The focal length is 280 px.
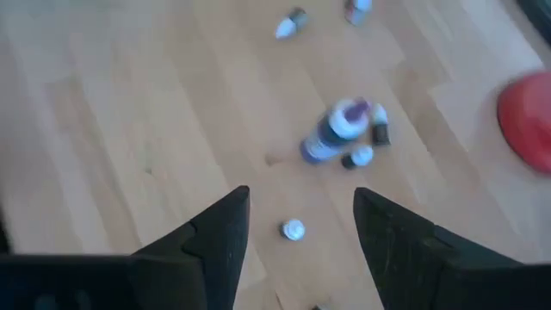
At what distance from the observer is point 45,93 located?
0.27 meters

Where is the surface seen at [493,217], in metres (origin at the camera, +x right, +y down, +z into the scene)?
(0.263, 0.077, 0.329)

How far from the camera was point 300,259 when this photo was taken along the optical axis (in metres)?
0.28

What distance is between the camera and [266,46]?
0.33 m

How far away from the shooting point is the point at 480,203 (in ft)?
1.09

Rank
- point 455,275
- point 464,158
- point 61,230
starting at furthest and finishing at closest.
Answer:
point 464,158
point 61,230
point 455,275

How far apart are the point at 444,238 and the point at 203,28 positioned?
330 mm

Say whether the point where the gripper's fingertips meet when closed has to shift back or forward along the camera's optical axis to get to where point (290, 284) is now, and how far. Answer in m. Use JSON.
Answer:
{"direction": "forward", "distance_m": 0.160}

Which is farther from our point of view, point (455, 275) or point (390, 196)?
point (390, 196)

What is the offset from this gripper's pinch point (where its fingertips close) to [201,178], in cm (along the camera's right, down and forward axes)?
(-8.3, 0.8, 17.1)

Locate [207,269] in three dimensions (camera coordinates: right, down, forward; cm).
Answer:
(-1.5, 2.7, 6.3)

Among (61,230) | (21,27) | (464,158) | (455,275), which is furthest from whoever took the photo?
(464,158)

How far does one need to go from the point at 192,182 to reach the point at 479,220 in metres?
0.33

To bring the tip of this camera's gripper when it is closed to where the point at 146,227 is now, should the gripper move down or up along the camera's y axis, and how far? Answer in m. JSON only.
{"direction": "down", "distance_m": 0.052}

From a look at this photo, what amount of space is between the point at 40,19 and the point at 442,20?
1.656ft

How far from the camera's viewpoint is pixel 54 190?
0.25 meters

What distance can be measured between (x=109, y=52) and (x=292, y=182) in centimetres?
23.9

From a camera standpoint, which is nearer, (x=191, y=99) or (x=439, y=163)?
(x=191, y=99)

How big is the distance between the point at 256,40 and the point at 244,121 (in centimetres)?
10.6

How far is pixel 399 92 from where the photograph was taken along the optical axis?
352 millimetres

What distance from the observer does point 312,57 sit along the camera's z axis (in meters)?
0.34

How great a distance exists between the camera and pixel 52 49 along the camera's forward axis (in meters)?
0.29

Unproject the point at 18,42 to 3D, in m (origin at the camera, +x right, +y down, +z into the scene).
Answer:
(-0.260, -0.112, 0.282)

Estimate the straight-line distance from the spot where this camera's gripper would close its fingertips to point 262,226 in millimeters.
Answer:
180

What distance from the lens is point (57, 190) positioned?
0.25 meters

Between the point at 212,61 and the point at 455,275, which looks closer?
the point at 455,275

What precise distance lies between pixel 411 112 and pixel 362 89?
0.07 metres
